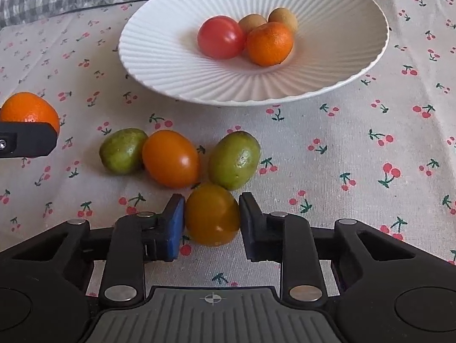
Q: Please tell me the depth of the orange tomato at pixel (x=171, y=158) as seen from the camera.
a. 177 millimetres
b. 304 millimetres
A: a. 177 millimetres
Q: Can I get the width of the small mandarin at pixel (x=269, y=44)?
a. 39 millimetres
b. 176 millimetres
c. 82 millimetres
d. 18 millimetres
A: a. 39 millimetres
Q: Say the depth of the red tomato at pixel (x=221, y=37).
a. 419 millimetres
b. 244 millimetres
A: b. 244 millimetres
